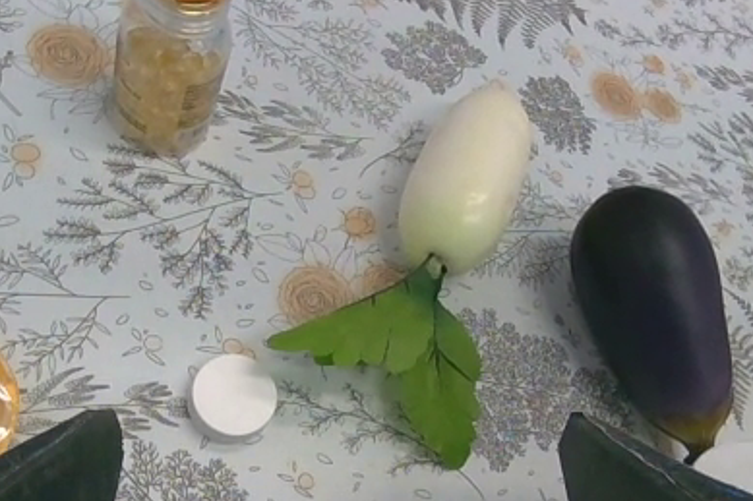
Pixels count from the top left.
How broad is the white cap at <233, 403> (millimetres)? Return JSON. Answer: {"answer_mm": 39}
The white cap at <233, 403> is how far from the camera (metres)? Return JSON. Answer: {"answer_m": 0.339}
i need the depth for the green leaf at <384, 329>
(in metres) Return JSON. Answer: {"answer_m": 0.351}
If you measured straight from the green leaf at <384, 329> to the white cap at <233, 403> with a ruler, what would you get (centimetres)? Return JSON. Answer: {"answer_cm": 7.6}
